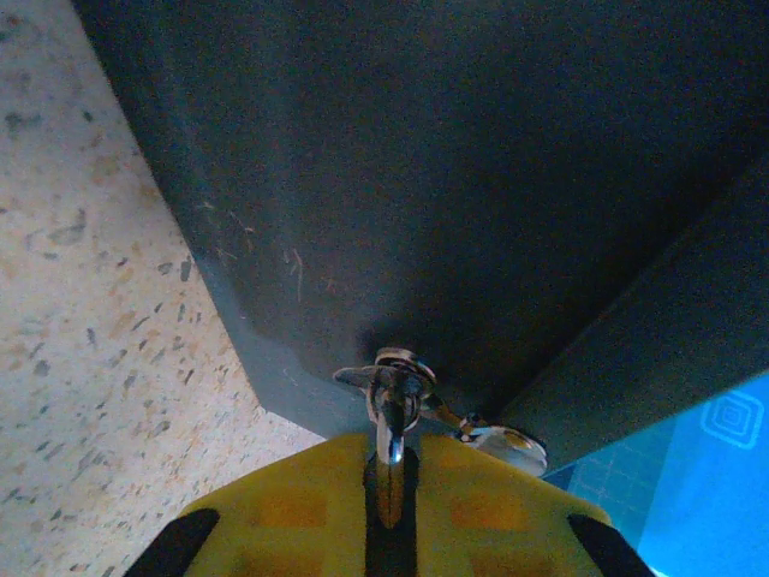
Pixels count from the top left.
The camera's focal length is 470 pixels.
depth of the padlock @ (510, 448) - 8.6 centimeters.
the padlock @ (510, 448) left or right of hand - Right.
